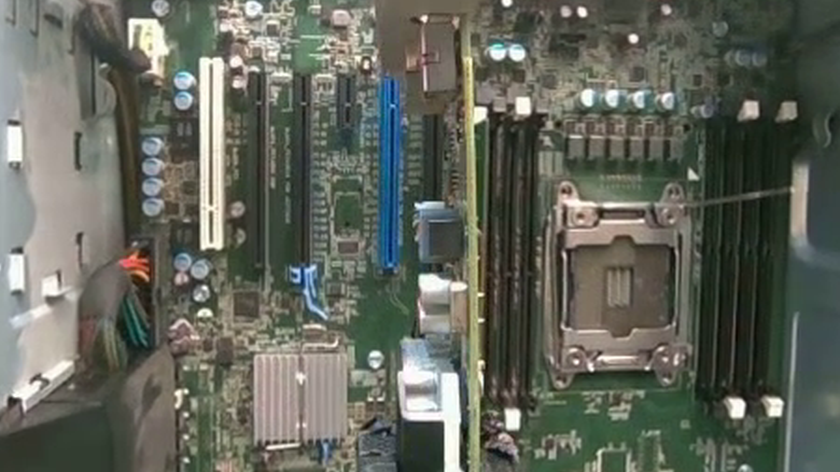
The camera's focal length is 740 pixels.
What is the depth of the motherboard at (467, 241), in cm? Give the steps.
True size ≈ 31.0 cm
Edges: (157, 239), (782, 245)
Size in the image = √((782 − 157)² + (245 − 239)²) = 625 px
Distance from the camera = focal length × true size ÷ size in the image = 740 × 31.0 ÷ 625 = 36.7 cm
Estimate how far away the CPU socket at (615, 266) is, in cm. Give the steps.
True size ≈ 8.2 cm
Edges: (614, 369), (617, 203)
Size in the image = √((617 − 614)² + (369 − 203)²) = 166 px
Distance from the camera = focal length × true size ÷ size in the image = 740 × 8.2 ÷ 166 = 36.6 cm
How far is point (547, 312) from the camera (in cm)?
36.2
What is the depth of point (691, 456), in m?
0.379
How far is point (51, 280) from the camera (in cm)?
25.1
